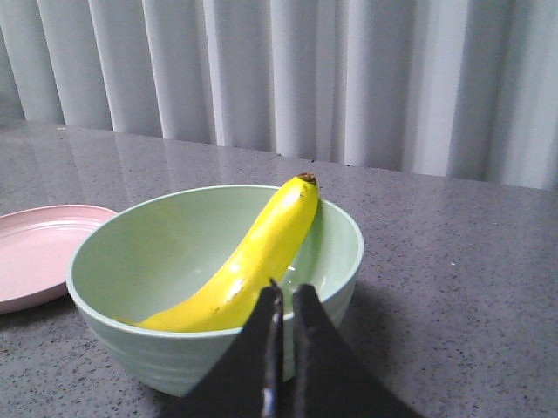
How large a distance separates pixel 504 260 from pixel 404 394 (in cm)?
21.6

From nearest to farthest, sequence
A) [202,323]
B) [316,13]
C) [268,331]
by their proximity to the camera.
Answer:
1. [268,331]
2. [202,323]
3. [316,13]

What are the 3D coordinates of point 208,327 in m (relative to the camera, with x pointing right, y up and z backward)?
(-0.050, -0.087, -0.292)

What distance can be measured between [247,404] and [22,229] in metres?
0.530

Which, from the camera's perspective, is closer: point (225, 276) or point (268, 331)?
point (268, 331)

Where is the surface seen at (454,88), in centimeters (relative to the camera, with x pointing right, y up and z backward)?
(24.0, 15.5, -59.8)

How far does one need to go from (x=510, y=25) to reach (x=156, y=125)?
2.170 feet

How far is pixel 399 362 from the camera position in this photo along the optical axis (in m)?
0.315

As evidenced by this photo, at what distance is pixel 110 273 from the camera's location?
31.8cm

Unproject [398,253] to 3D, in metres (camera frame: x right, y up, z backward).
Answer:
(0.123, -0.057, -0.453)

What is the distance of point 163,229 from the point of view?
36.7 centimetres

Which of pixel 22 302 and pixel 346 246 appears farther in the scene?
pixel 22 302

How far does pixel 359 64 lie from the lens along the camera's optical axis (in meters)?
0.645

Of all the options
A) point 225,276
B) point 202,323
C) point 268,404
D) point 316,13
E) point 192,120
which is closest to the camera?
point 268,404

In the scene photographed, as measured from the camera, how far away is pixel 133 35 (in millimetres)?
821

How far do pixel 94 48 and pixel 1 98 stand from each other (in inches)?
17.46

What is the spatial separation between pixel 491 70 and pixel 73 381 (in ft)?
1.981

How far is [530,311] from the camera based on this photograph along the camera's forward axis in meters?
0.364

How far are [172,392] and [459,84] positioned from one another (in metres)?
0.537

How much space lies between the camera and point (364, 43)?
0.630 m

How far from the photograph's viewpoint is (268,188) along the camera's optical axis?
0.374m

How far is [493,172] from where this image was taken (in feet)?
2.129

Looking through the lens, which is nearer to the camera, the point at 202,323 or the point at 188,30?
the point at 202,323
